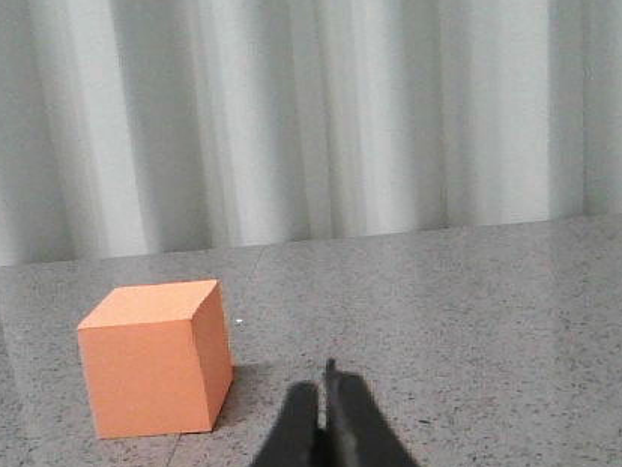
Query: Quick check: width of the orange cube?
Result: 7.9 centimeters
Query: camera to the orange cube distance pls
Result: 37.2 centimeters
